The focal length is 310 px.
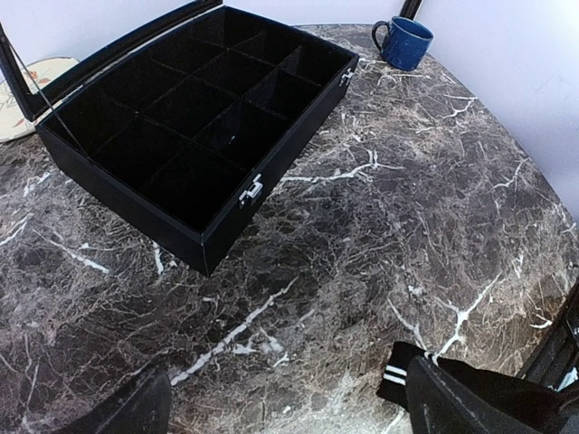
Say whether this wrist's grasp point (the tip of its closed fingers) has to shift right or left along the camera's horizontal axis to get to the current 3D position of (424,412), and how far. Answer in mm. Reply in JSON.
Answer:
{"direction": "right", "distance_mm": 42}

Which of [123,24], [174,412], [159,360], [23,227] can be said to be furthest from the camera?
[123,24]

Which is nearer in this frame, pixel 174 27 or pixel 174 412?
pixel 174 412

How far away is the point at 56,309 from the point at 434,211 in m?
0.447

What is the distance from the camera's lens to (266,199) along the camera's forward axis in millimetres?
337

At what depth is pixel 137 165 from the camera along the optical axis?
31.8 cm

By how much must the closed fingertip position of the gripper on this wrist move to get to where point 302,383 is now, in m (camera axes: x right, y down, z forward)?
(0.016, 0.092, 0.155)

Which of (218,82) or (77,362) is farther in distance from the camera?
(218,82)

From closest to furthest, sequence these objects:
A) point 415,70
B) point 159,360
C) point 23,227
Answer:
point 159,360 → point 23,227 → point 415,70

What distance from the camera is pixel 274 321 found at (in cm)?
27.3

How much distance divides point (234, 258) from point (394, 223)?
188 mm

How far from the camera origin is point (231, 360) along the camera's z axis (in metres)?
0.249

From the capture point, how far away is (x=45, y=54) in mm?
373

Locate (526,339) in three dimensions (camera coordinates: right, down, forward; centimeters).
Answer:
(31.6, 15.7, 29.3)

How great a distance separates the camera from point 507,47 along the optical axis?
1.618 feet

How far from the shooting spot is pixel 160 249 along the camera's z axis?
0.289 m

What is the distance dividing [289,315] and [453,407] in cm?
22.5

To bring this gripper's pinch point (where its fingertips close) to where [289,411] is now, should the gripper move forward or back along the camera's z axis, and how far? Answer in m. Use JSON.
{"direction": "forward", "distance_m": 0.140}

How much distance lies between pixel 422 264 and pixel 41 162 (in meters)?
0.488

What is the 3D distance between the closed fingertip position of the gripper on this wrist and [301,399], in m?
0.181

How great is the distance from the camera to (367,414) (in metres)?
0.238

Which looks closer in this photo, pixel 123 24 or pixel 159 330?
pixel 159 330

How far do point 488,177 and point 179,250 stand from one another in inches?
18.32

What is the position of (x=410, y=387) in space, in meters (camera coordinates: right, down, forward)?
(0.044, 0.058, 0.089)

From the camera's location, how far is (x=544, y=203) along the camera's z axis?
428 mm

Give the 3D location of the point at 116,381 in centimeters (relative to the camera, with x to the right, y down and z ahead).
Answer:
(-14.5, 14.3, 22.0)

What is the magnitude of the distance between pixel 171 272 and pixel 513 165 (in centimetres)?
58.6
